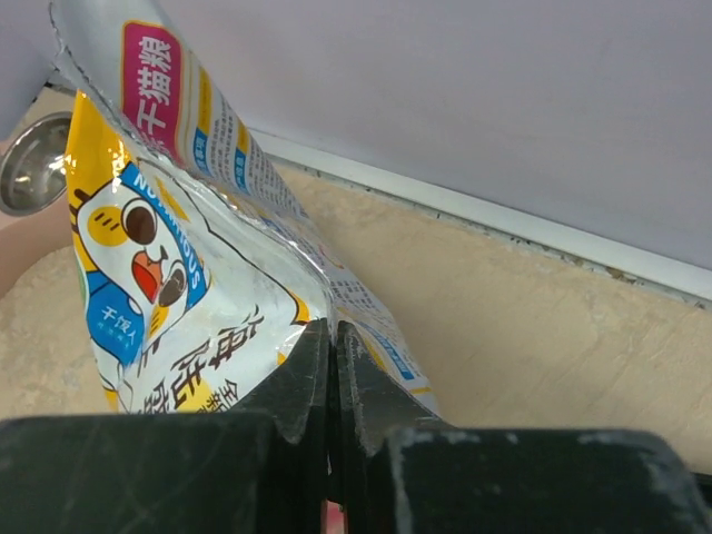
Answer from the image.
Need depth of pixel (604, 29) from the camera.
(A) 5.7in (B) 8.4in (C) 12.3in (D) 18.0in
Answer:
B
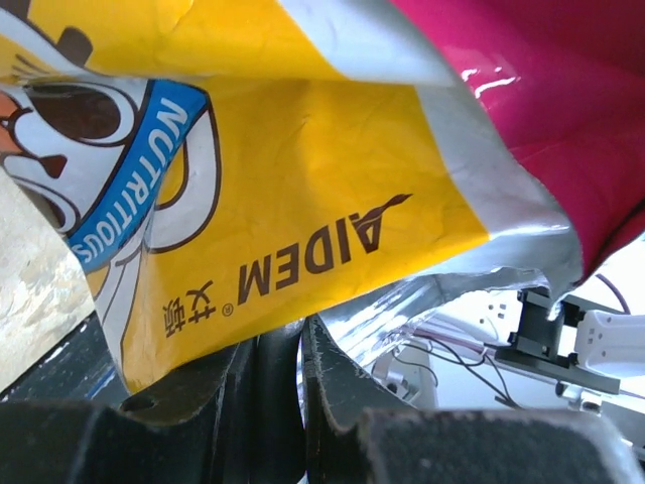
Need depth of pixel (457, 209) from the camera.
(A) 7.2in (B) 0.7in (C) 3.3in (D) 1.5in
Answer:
C
